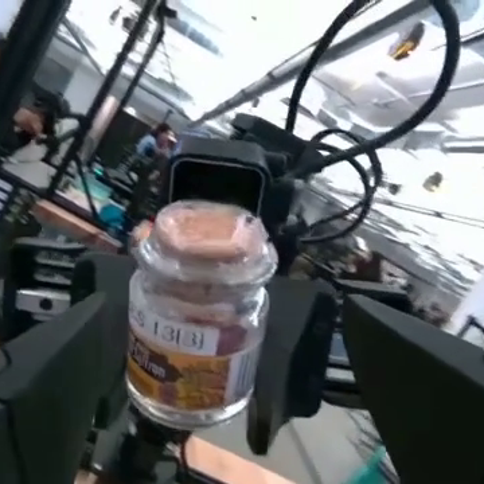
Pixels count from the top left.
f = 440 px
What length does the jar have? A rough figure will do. Roughly 64 millimetres
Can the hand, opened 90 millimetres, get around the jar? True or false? True
